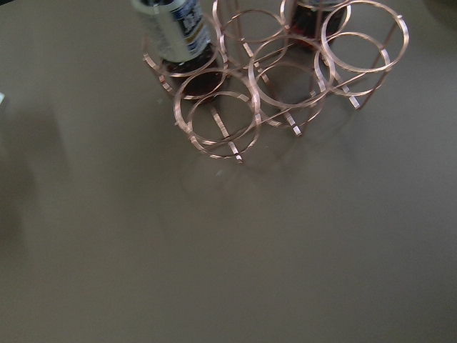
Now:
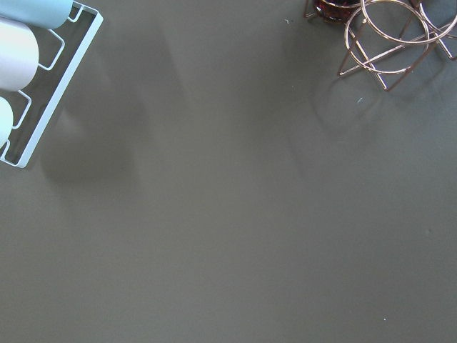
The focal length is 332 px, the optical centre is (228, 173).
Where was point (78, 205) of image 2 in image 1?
out of view
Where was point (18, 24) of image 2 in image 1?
out of view
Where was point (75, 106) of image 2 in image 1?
out of view
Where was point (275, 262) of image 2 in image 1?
out of view
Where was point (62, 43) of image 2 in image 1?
out of view
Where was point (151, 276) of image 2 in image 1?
out of view
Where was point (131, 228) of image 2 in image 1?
out of view
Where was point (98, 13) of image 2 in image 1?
out of view
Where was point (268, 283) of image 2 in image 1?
out of view
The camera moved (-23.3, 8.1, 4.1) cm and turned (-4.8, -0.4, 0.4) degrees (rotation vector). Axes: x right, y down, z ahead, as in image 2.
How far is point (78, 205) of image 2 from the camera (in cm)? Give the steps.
Same point in image 1: out of view, so can't triangulate
Depth ≈ 40.5 cm
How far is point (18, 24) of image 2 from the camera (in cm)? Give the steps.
Same point in image 1: out of view, so can't triangulate
Depth ≈ 33.1 cm
